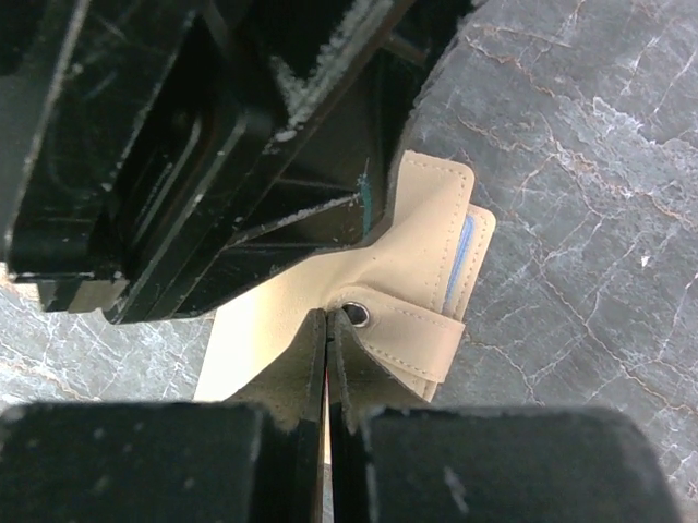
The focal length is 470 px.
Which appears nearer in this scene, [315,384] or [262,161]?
[262,161]

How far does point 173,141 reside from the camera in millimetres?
65

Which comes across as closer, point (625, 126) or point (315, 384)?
point (315, 384)

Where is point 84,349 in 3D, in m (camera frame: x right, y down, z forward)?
(-0.095, 0.032, 0.166)

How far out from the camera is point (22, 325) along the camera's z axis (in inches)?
6.46

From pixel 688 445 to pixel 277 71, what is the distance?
20.3 cm

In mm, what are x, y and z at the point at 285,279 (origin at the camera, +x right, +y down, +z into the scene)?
(-22, 6, 162)

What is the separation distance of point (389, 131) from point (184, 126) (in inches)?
1.62

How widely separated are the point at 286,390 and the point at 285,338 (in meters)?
0.08

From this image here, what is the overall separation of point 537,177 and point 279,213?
0.380ft

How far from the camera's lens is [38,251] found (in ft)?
0.20

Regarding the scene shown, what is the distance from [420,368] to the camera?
15.6cm

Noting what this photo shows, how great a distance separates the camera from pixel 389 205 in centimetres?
12.6

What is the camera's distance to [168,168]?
0.07 meters

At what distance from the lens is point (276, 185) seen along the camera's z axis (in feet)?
0.30

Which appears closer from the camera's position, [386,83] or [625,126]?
[386,83]

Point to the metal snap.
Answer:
[356, 315]

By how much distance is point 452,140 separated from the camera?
6.68 inches

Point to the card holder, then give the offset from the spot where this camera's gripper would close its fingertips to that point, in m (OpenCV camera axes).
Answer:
[417,240], offset (0.030, -0.024, 0.009)
